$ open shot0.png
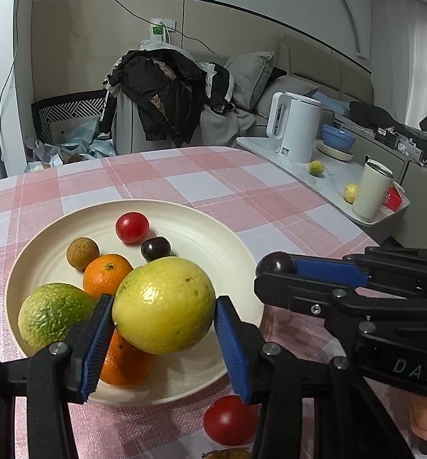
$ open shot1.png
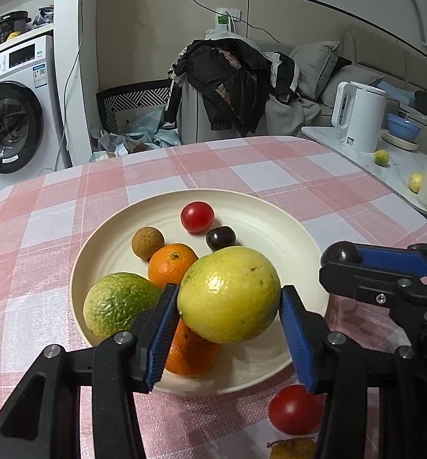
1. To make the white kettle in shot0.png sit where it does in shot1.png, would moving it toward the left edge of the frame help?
No.
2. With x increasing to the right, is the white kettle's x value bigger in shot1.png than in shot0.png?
Yes.
